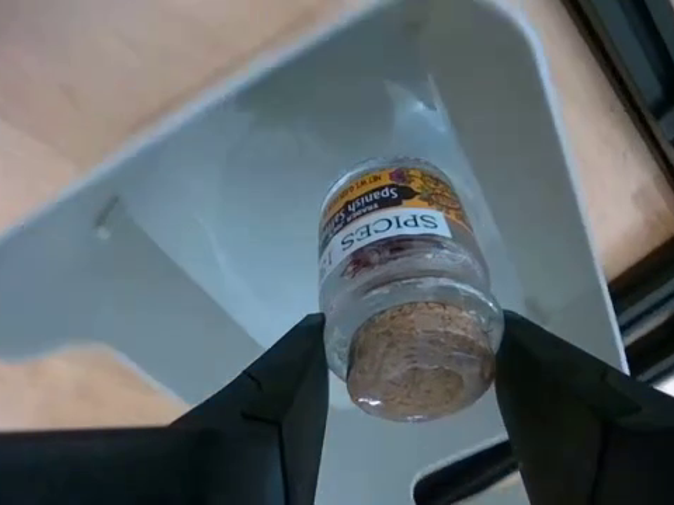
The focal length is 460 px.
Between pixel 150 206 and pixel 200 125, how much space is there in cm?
4.0

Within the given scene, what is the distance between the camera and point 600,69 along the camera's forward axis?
0.160 m

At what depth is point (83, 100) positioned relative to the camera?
155 millimetres

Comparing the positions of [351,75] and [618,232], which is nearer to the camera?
[351,75]

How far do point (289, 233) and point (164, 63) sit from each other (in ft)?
0.249

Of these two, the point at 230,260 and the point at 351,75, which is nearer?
the point at 351,75

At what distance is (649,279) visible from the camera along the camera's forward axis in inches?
8.20

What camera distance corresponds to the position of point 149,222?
18.1 cm

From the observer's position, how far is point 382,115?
0.539 ft

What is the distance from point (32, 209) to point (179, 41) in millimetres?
87

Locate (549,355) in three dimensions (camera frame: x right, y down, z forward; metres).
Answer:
(0.038, 0.018, 0.077)

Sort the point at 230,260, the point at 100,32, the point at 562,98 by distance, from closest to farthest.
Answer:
the point at 100,32
the point at 562,98
the point at 230,260

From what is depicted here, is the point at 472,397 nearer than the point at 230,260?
Yes

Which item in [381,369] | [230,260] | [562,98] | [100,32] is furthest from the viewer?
[230,260]

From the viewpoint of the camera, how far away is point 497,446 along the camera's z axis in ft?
0.902

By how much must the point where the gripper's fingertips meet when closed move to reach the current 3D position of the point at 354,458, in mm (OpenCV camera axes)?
(-8, 79, 105)

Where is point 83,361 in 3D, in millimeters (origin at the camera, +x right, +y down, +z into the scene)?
(-120, 52, 221)

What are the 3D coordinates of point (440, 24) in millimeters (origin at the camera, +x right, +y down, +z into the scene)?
(33, -73, 143)

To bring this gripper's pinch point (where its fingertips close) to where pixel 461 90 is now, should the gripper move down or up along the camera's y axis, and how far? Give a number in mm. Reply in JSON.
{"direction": "up", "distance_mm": 75}

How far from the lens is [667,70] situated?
0.146 metres

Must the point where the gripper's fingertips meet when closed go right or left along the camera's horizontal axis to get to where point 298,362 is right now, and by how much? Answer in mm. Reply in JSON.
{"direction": "left", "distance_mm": 23}

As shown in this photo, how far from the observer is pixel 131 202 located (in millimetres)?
176

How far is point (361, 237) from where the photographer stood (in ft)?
0.324

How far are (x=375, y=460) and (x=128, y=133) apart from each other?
175mm

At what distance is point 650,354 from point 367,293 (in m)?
0.227

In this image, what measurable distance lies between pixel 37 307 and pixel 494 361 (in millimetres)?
99

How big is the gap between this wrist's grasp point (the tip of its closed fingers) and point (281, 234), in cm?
9.3
